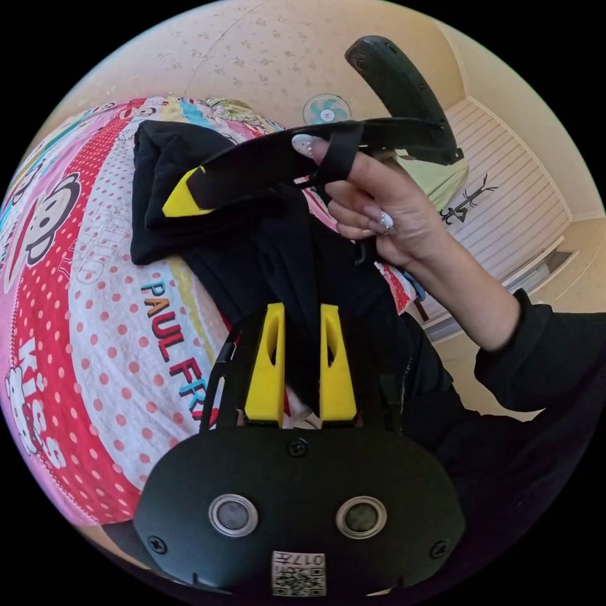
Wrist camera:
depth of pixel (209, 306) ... 14.5 cm
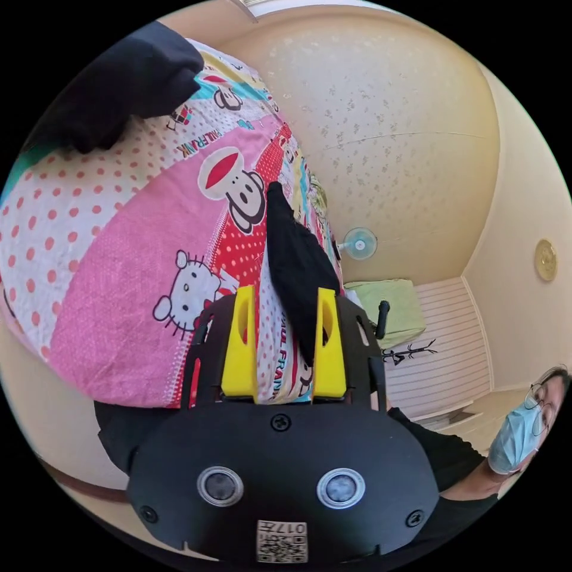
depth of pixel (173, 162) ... 14.6 cm
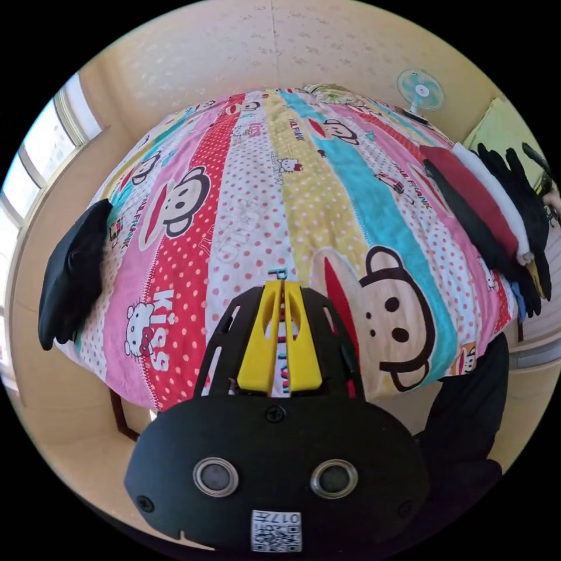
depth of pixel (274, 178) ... 25.9 cm
